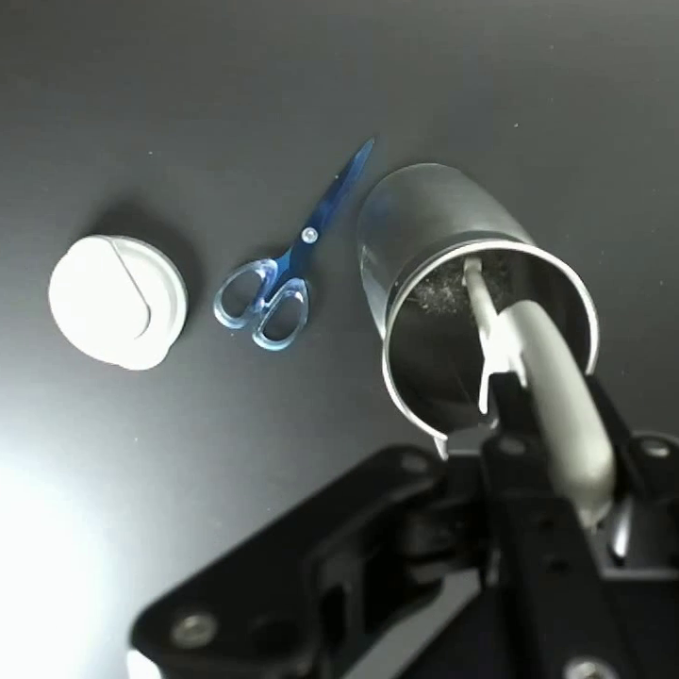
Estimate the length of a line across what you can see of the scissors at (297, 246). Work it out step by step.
Real size ≈ 13.2 cm
Endpoints: (251, 324), (349, 161)
Size in pixels = √((349 − 251)² + (324 − 161)²) = 190 px
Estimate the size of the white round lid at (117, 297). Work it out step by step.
Real size ≈ 8.8 cm
Endpoints: (89, 355), (145, 243)
Size in pixels = √((145 − 89)² + (355 − 243)²) = 125 px
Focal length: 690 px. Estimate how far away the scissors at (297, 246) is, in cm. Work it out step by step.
Depth = focal length × real size ÷ size in pixels = 690 × 13.2 ÷ 190 = 47.9 cm
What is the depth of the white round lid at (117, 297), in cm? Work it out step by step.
Depth = focal length × real size ÷ size in pixels = 690 × 8.8 ÷ 125 = 48.6 cm
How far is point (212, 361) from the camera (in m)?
0.499
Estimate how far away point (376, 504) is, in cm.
10.9
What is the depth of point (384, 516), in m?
0.107
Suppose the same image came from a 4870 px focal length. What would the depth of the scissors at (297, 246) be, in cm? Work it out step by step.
Depth = focal length × real size ÷ size in pixels = 4870 × 13.2 ÷ 190 = 338.3 cm
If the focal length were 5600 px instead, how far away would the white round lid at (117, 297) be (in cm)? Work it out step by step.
Depth = focal length × real size ÷ size in pixels = 5600 × 8.8 ÷ 125 = 394.2 cm
